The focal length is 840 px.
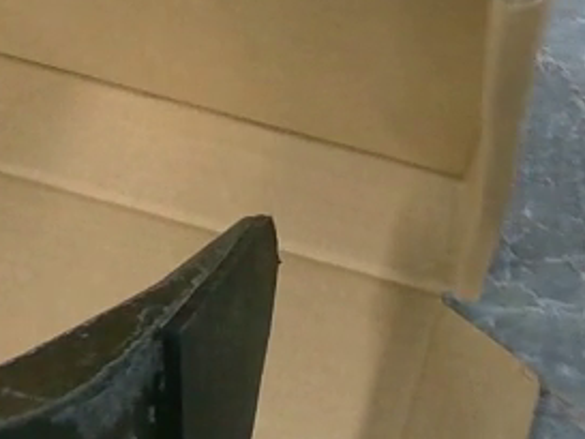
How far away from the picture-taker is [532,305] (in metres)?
0.20

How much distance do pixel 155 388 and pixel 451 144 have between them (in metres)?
0.11

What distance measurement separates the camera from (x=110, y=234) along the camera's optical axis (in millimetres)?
219

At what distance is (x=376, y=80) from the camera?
0.17 metres

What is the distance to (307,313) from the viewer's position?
0.676ft

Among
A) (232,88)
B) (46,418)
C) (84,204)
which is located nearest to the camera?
(46,418)

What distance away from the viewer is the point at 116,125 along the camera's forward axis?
0.23 meters

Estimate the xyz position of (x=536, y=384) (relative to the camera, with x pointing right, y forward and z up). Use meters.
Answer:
(0.057, 0.194, -0.039)

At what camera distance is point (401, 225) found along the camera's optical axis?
207mm

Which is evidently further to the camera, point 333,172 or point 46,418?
point 333,172

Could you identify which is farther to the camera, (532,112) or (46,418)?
(532,112)

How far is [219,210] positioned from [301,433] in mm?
57

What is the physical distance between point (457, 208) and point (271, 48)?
0.07 metres

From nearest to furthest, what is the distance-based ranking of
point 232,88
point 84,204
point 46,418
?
point 46,418 < point 232,88 < point 84,204

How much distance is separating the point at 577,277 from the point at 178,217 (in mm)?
99

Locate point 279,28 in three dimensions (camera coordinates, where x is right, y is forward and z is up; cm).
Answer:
(-0.2, 16.0, 3.6)

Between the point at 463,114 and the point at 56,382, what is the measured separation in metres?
0.11

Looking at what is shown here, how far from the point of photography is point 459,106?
166 mm

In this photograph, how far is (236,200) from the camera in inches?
8.47

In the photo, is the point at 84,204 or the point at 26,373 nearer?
the point at 26,373

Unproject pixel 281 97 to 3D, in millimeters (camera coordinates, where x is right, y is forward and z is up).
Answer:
(-2, 195, 28)

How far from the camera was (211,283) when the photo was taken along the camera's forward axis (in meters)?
0.12

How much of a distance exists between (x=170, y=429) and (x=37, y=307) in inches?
5.02
